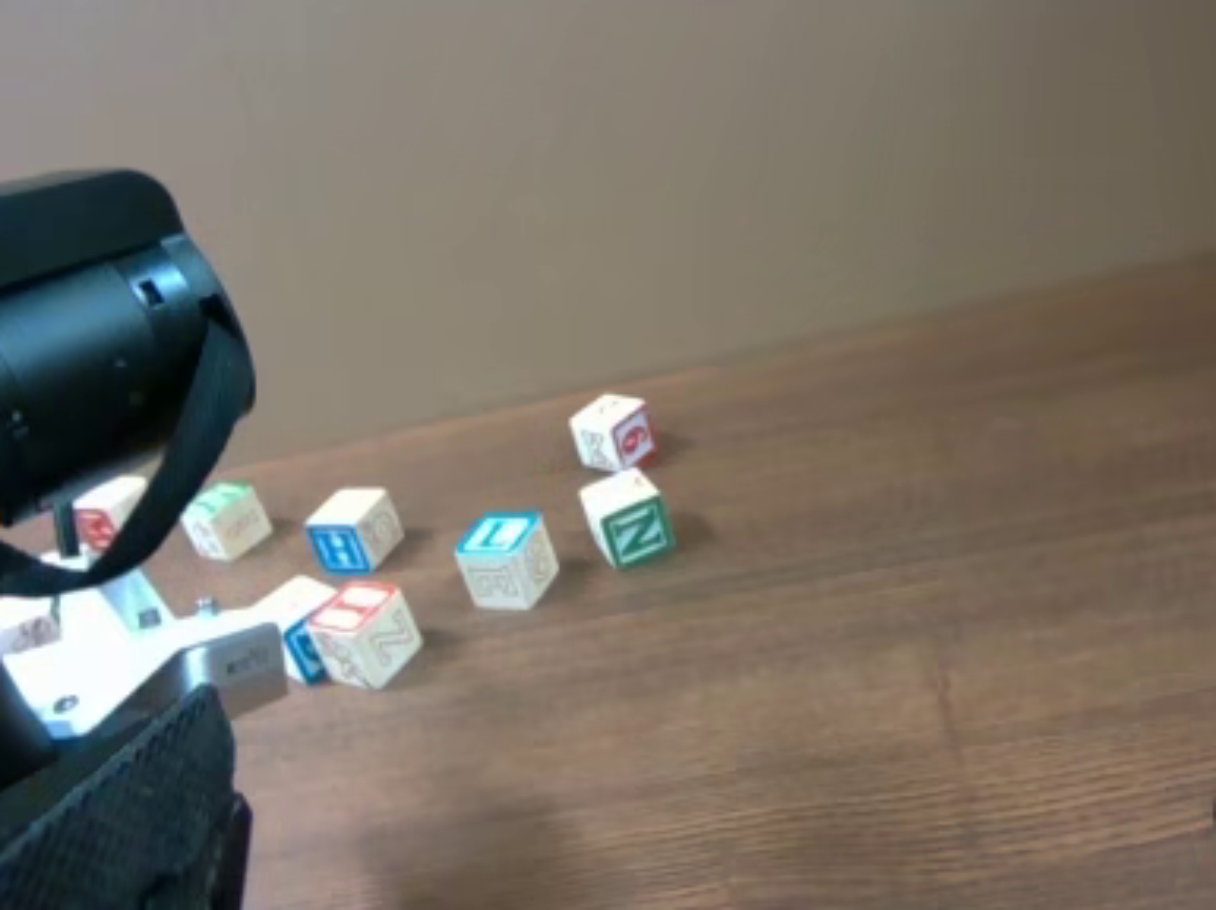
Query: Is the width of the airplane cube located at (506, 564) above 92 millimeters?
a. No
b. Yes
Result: a. No
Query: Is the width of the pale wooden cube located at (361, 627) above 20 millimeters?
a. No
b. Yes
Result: b. Yes
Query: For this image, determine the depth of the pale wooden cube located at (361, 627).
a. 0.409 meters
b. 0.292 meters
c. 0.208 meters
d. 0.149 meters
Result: a. 0.409 meters
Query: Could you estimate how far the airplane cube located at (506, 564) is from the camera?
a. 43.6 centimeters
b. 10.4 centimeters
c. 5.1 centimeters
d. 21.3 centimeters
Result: a. 43.6 centimeters
